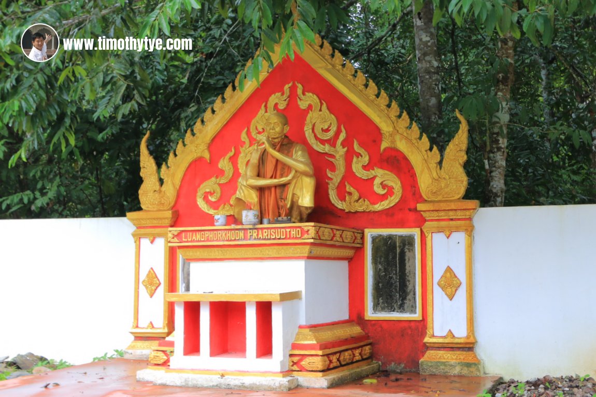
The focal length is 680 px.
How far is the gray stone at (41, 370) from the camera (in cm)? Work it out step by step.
Endpoints: (32, 372), (51, 369)
Physical size ~ 21.2 cm
Size in pixels = sqrt((51 - 32)**2 + (372 - 369)**2) = 19 px
Distance = focal length * physical size / size in pixels = 680 * 21.2 / 19 = 758.7 cm
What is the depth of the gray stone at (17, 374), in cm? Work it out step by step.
Endpoints: (6, 377), (30, 372)
Physical size ~ 25.9 cm
Size in pixels = sqrt((30 - 6)**2 + (377 - 372)**2) = 25 px
Distance = focal length * physical size / size in pixels = 680 * 25.9 / 25 = 704.5 cm
